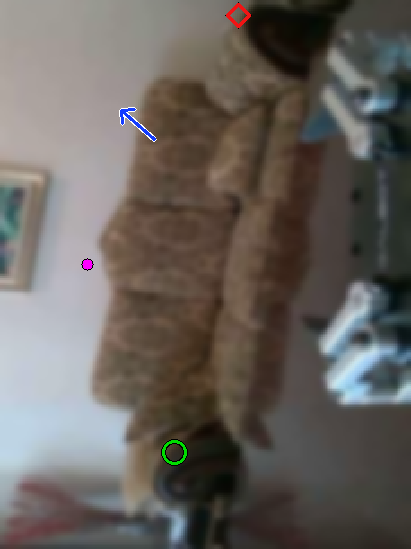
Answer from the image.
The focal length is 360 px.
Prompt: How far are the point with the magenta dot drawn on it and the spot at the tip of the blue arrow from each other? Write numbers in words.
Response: One hundred six centimetres.

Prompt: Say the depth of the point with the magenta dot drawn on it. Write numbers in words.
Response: Two hundred forty-nine centimetres.

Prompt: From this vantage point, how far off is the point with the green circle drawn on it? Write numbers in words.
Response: One hundred seventy-four centimetres.

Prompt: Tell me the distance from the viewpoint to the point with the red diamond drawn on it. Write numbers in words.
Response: One hundred forty-seven centimetres.

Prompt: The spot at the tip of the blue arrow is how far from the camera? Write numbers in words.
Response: Two hundred thirty-eight centimetres.

